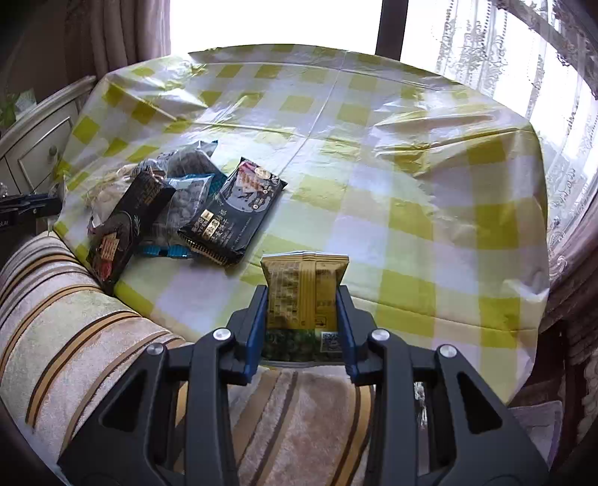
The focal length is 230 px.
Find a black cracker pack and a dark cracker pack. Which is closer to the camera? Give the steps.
Black cracker pack: pixel (221, 230), depth ≈ 19.2 cm
Dark cracker pack: pixel (115, 240), depth ≈ 16.7 cm
Depths: 16.7 < 19.2
Answer: dark cracker pack
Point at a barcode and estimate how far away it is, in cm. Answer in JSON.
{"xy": [331, 345], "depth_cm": 10.2}
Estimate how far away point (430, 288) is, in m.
0.185
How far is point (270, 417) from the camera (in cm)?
7.9
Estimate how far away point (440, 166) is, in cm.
26.0
